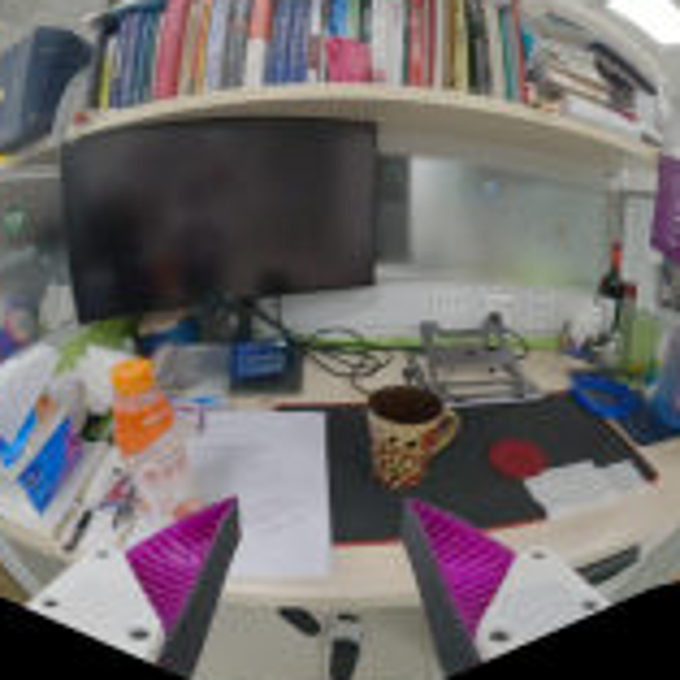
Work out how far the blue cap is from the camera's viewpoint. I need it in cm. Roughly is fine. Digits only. no blue cap in view
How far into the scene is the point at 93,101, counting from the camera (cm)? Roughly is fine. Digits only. 50
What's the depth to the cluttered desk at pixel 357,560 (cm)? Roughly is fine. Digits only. 37
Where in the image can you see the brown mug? 409,430
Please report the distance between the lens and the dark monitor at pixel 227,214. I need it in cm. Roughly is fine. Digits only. 62
